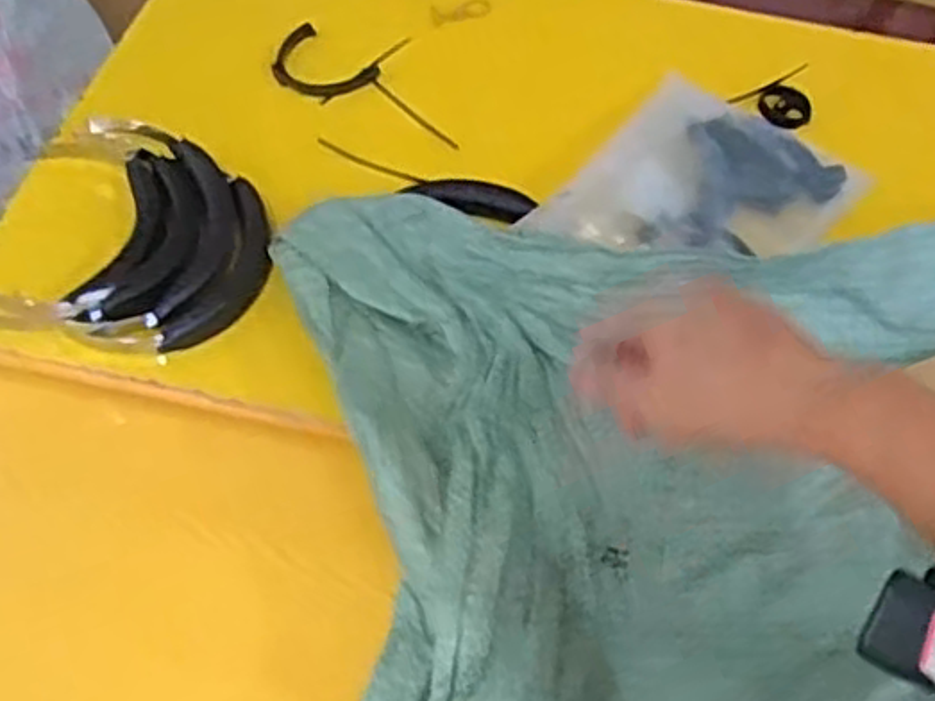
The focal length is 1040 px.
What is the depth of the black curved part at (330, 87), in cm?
68.5
